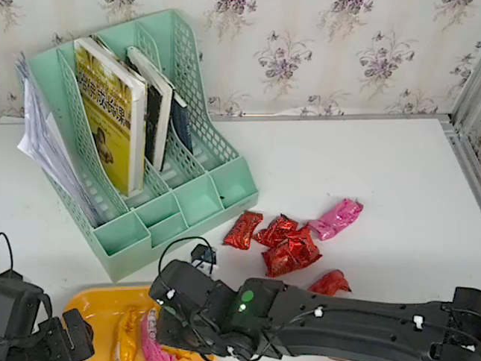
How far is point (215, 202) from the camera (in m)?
1.041
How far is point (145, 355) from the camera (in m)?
0.857
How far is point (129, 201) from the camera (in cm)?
108.5
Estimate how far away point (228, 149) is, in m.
1.088
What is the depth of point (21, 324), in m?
0.605
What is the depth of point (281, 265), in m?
0.966
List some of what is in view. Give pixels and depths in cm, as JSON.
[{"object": "mint green file organizer", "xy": [132, 110], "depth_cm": 93.1}, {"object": "black white book", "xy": [158, 91], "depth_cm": 98.2}, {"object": "dark blue book", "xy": [182, 126], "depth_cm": 105.8}, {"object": "white paper stack", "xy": [39, 139], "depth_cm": 79.6}, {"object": "yellow cover book", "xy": [115, 97], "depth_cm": 94.6}]
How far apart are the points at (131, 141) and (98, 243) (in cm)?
19.3
